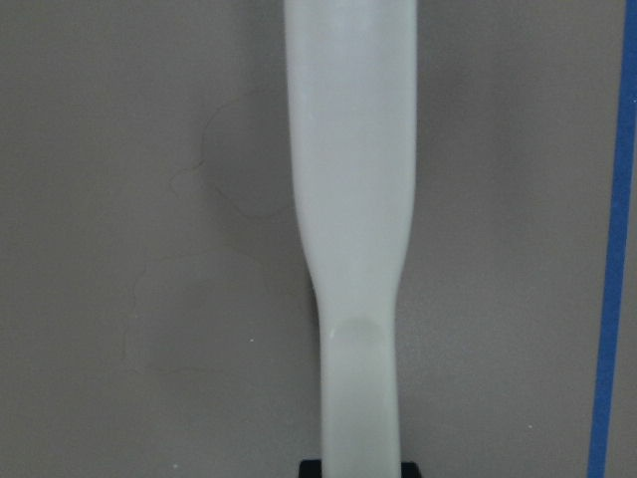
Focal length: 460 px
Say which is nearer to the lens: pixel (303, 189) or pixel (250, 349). pixel (303, 189)
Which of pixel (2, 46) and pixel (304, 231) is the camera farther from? pixel (2, 46)
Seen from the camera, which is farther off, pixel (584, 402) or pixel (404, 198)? pixel (584, 402)
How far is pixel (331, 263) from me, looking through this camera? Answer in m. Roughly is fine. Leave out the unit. 0.13
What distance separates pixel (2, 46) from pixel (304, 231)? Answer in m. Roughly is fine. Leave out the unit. 0.24
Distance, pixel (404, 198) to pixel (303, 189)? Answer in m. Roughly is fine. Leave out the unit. 0.03
